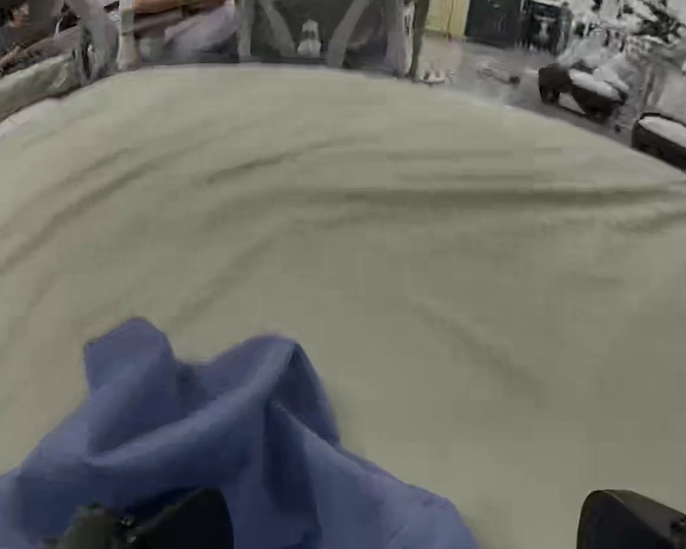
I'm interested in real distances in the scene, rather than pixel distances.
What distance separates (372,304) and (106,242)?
0.196 meters

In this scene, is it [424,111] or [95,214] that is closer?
[95,214]

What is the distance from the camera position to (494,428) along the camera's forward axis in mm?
134

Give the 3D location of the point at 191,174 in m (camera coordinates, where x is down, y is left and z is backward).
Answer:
(-0.090, 0.135, -0.313)

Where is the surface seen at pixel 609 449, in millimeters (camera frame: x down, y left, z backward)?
(74, -113, -120)

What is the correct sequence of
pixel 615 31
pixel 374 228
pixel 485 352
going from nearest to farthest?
pixel 485 352
pixel 374 228
pixel 615 31

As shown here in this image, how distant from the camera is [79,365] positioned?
0.160 meters

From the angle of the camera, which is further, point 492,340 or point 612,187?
point 612,187

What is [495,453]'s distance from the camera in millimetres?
126

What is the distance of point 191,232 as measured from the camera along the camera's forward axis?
243 millimetres

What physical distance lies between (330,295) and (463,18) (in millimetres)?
6966

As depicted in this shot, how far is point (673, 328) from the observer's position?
0.565ft

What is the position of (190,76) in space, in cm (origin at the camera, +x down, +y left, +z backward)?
(-42.8, 34.1, -71.2)

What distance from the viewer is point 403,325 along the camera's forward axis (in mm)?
179

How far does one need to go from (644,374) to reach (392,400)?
14.0cm

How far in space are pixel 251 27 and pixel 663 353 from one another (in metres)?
1.037

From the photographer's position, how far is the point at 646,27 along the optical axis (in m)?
1.672

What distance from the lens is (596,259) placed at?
0.737 feet

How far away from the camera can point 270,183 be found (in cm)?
29.3

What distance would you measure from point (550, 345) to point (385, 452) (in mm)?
103

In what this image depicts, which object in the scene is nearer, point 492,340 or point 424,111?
point 492,340

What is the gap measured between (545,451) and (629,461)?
4.3 cm

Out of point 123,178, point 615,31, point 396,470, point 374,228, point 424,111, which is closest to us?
point 396,470
